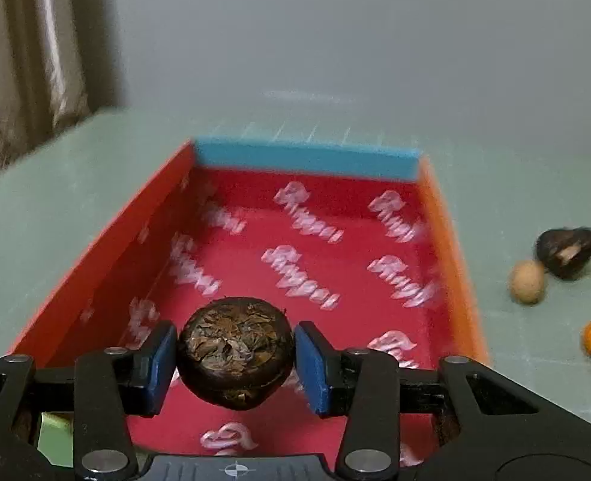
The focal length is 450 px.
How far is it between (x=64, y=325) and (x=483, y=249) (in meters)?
0.275

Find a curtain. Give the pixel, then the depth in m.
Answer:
(9, 7), 0.472 m

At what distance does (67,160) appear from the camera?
0.435 m

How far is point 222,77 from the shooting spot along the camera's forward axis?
57.7 cm

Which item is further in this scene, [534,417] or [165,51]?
[165,51]

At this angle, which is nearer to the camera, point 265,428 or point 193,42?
point 265,428

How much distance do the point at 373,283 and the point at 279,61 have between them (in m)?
0.380

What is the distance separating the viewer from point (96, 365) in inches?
3.51

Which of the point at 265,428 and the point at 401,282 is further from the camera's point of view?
the point at 401,282

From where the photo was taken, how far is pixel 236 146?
0.298 meters

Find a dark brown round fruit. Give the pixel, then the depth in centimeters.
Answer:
[234, 358], 12.1 centimeters

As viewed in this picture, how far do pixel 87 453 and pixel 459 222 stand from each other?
0.329 m

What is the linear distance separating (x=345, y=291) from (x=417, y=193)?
0.082 meters

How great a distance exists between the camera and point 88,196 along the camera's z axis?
364mm

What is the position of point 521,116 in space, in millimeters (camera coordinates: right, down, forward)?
(283, -147, 489)

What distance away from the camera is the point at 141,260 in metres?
0.252

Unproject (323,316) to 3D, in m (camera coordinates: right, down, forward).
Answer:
(0.016, 0.042, 0.247)

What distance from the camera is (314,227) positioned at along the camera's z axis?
0.320 meters

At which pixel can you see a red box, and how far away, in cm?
(117,241), 22.6 cm

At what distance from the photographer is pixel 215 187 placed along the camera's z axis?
1.059ft
